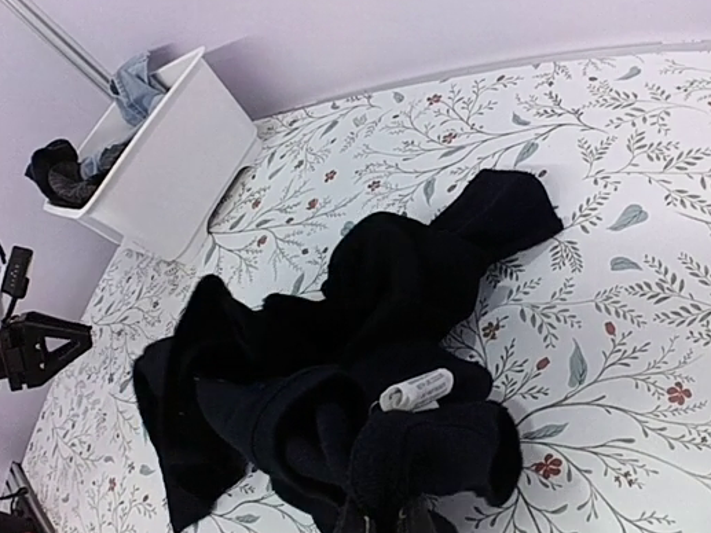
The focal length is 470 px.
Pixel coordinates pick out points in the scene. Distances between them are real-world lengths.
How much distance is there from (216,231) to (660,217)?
1.701ft

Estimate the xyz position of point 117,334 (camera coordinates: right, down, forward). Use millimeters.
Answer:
(-357, 102, 637)

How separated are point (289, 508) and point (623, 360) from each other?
26.7cm

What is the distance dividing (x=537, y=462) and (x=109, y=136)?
830mm

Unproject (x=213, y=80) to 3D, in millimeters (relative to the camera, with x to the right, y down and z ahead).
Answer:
(-187, -242, 562)

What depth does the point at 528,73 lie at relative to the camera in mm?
433

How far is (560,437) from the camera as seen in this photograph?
0.25m

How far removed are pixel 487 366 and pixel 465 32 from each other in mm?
369

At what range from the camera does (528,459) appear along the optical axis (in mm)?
258

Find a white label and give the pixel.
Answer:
(414, 390)

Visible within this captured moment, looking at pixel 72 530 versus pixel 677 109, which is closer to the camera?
pixel 677 109

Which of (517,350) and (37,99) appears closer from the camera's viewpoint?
(517,350)

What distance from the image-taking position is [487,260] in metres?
0.33

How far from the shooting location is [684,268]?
256 mm

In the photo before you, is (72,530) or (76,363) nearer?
(72,530)

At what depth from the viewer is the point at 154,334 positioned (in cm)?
57.2

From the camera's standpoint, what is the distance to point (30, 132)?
70.3 cm

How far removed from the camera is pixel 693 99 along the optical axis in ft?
1.00
